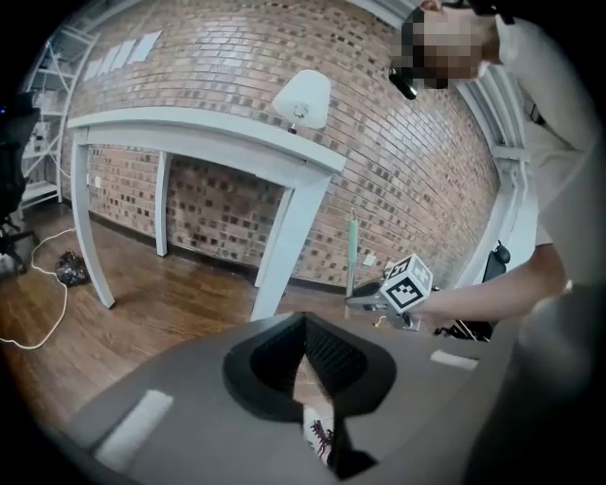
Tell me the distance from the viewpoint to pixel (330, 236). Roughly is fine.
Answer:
Around 95 cm.
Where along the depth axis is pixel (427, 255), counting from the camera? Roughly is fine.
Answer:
Around 121 cm.
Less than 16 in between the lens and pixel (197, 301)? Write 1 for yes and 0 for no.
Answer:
0
